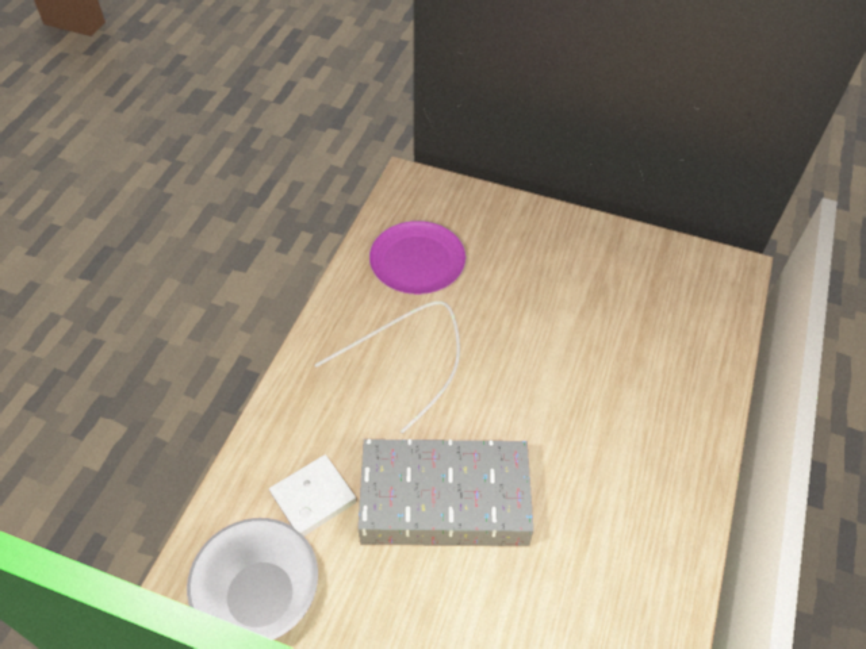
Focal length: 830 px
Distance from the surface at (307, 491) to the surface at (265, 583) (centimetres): 11.9
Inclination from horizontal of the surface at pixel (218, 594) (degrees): 49
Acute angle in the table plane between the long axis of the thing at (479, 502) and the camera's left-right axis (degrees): 0
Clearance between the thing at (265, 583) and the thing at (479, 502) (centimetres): 5.7
